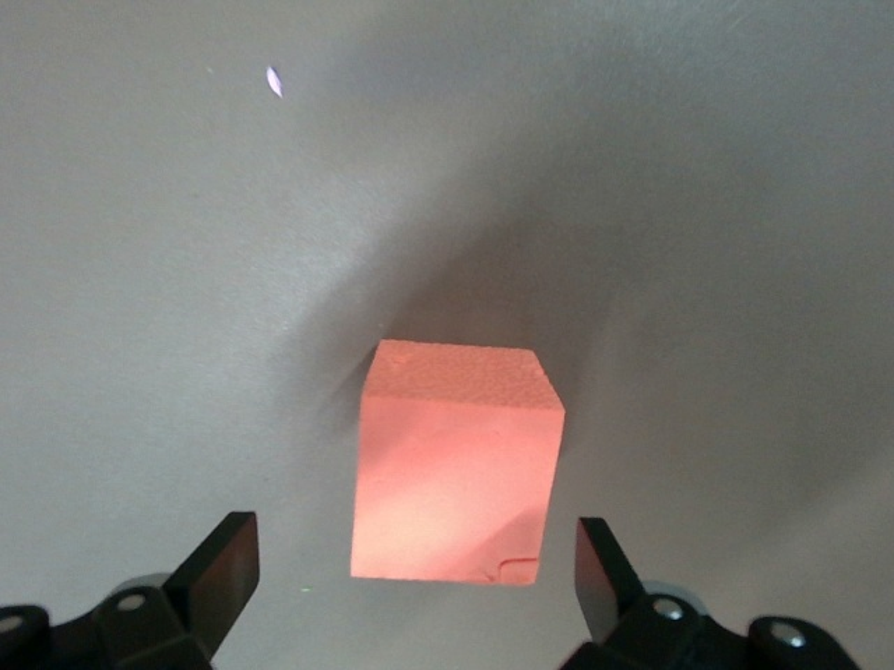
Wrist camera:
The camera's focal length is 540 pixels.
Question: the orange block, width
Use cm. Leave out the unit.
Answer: 6

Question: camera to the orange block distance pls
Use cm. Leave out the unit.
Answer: 16

